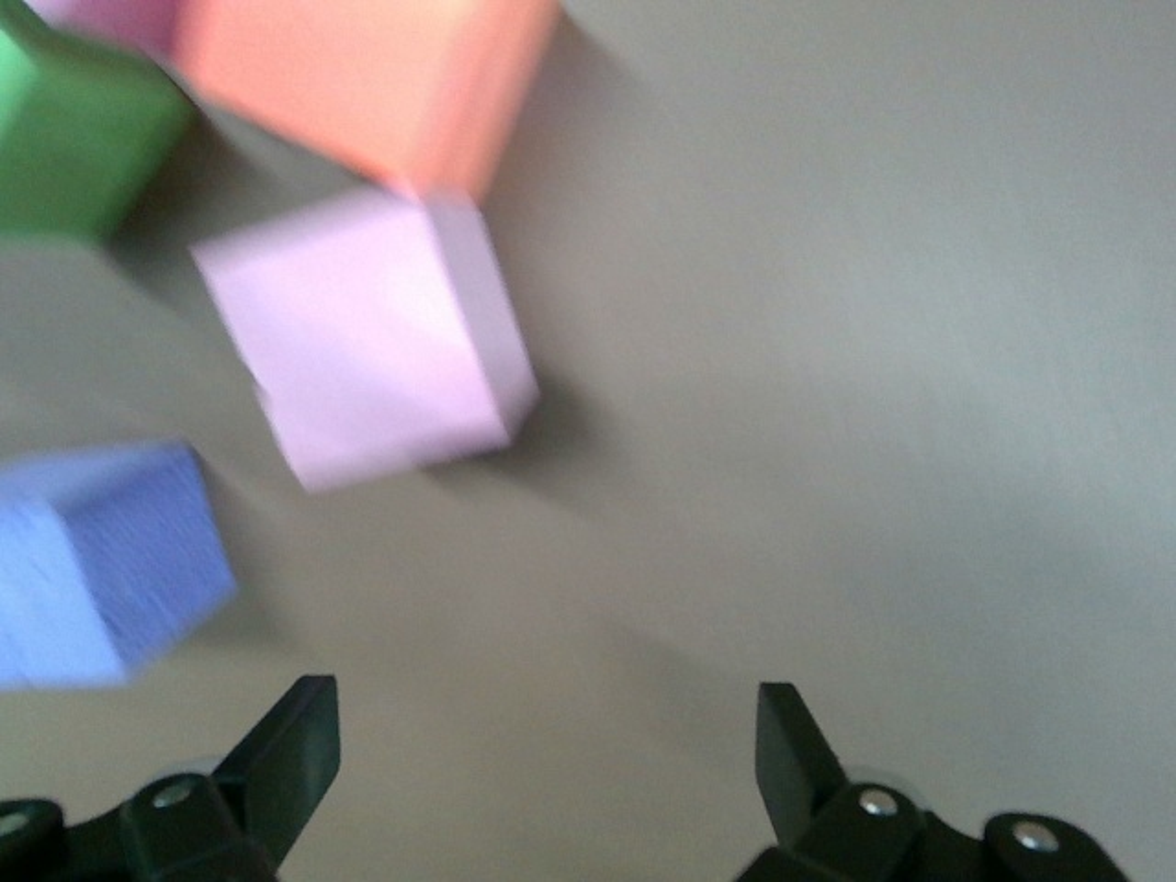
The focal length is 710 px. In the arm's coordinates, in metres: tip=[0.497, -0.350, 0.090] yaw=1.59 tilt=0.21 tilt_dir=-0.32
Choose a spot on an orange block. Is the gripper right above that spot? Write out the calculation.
Orange block: at (407, 90)
Spot straight below the gripper: (583, 546)
Offset right in the picture ≈ -0.031 m
Offset up in the picture ≈ 0.140 m
Picture right, in the arm's axes = (cos(yaw), sin(yaw)) = (cos(1.59), sin(1.59)) = (-0.019, 1.000)
Picture up, in the arm's axes = (-sin(yaw), cos(yaw)) = (-1.000, -0.019)
Move = offset right × picture right + offset up × picture up = -0.031 × (-0.019, 1.000) + 0.140 × (-1.000, -0.019) = (-0.139, -0.034) m
New position = tip + move = (0.497, -0.350) + (-0.139, -0.034) = (0.358, -0.384) m
Length of the move = √((-0.139)² + (-0.034)²) = 0.143 m
Lined up (within 0.02 m)? 0.143 ≥ 0.02, so no
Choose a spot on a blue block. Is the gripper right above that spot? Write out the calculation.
Blue block: at (113, 555)
Spot straight below the gripper: (583, 546)
Offset right in the picture ≈ -0.141 m
Offset up in the picture ≈ 0.016 m
Picture right, in the arm's axes = (cos(yaw), sin(yaw)) = (cos(1.59), sin(1.59)) = (-0.019, 1.000)
Picture up, in the arm's axes = (-sin(yaw), cos(yaw)) = (-1.000, -0.019)
Move = offset right × picture right + offset up × picture up = -0.141 × (-0.019, 1.000) + 0.016 × (-1.000, -0.019) = (-0.013, -0.141) m
New position = tip + move = (0.497, -0.350) + (-0.013, -0.141) = (0.484, -0.491) m
Length of the move = √((-0.013)² + (-0.141)²) = 0.142 m
Lined up (within 0.02 m)? 0.142 ≥ 0.02, so no
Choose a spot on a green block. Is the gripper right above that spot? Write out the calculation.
Green block: at (92, 114)
Spot straight below the gripper: (583, 546)
Offset right in the picture ≈ -0.128 m
Offset up in the picture ≈ 0.141 m
Picture right, in the arm's axes = (cos(yaw), sin(yaw)) = (cos(1.59), sin(1.59)) = (-0.019, 1.000)
Picture up, in the arm's axes = (-sin(yaw), cos(yaw)) = (-1.000, -0.019)
Move = offset right × picture right + offset up × picture up = -0.128 × (-0.019, 1.000) + 0.141 × (-1.000, -0.019) = (-0.139, -0.131) m
New position = tip + move = (0.497, -0.350) + (-0.139, -0.131) = (0.358, -0.481) m
Length of the move = √((-0.139)² + (-0.131)²) = 0.191 m
Lined up (within 0.02 m)? 0.191 ≥ 0.02, so no
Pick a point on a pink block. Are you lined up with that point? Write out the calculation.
Pink block: at (364, 307)
Spot straight below the gripper: (583, 546)
Offset right in the picture ≈ -0.047 m
Offset up in the picture ≈ 0.091 m
Picture right, in the arm's axes = (cos(yaw), sin(yaw)) = (cos(1.59), sin(1.59)) = (-0.019, 1.000)
Picture up, in the arm's axes = (-sin(yaw), cos(yaw)) = (-1.000, -0.019)
Move = offset right × picture right + offset up × picture up = -0.047 × (-0.019, 1.000) + 0.091 × (-1.000, -0.019) = (-0.090, -0.049) m
New position = tip + move = (0.497, -0.350) + (-0.090, -0.049) = (0.407, -0.399) m
Length of the move = √((-0.090)² + (-0.049)²) = 0.102 m
Lined up (within 0.02 m)? 0.102 ≥ 0.02, so no
